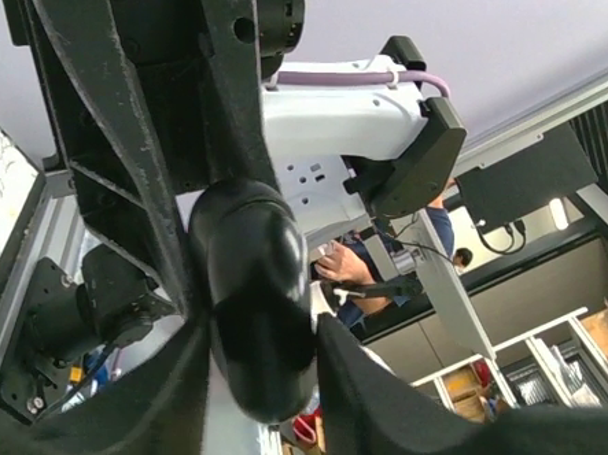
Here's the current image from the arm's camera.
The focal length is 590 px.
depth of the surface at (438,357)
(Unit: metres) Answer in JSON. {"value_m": 4.538}
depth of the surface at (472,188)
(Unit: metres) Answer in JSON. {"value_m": 1.018}
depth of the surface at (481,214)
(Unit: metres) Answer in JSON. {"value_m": 1.028}
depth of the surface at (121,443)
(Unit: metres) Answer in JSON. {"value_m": 0.063}
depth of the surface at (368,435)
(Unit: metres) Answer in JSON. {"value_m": 0.073}
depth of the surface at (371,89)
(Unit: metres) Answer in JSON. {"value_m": 0.413}
